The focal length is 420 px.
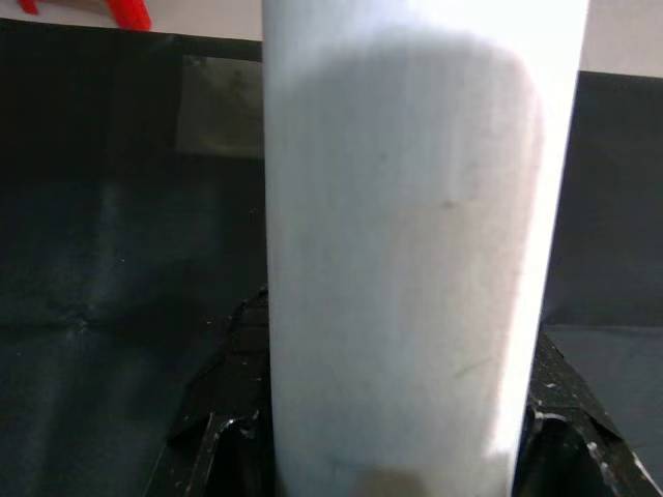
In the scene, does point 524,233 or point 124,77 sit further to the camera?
point 124,77

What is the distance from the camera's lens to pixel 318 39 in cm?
5.1

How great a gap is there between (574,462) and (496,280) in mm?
30

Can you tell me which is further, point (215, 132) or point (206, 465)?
point (215, 132)

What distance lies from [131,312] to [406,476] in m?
0.155

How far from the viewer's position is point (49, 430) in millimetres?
162

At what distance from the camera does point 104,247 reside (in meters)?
0.186

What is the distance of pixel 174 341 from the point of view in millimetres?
175

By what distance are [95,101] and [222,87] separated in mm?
62

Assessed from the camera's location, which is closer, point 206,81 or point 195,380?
point 195,380

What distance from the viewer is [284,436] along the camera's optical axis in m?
0.060

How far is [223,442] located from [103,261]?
6.02 inches

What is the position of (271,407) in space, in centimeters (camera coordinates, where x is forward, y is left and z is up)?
(6.3, 0.9, -2.5)

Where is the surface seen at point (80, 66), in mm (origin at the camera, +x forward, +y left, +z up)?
(215, 128, 90)

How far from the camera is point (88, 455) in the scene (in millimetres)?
160

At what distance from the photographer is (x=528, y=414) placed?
0.204ft

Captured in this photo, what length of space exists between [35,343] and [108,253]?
1.76 inches

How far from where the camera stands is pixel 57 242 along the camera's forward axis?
0.185 metres

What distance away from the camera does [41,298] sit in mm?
177

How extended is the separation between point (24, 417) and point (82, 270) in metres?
0.060

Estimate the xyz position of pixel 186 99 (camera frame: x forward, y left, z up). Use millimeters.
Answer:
(214, 73, 73)
